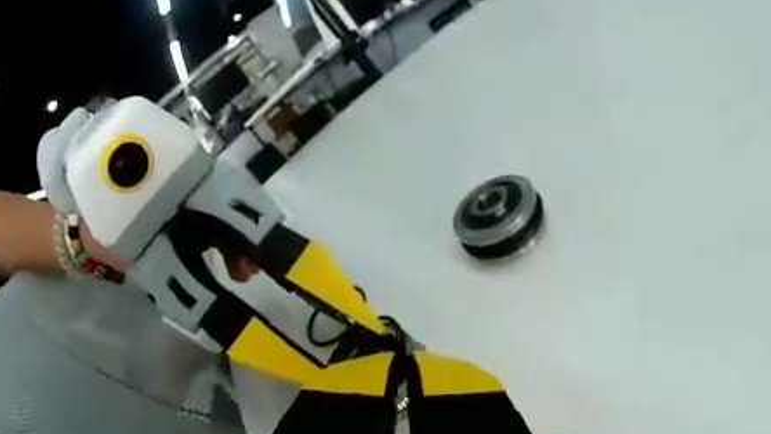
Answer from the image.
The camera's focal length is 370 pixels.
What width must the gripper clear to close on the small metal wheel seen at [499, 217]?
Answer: 0.040m
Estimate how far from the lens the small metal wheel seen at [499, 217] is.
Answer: 0.151m
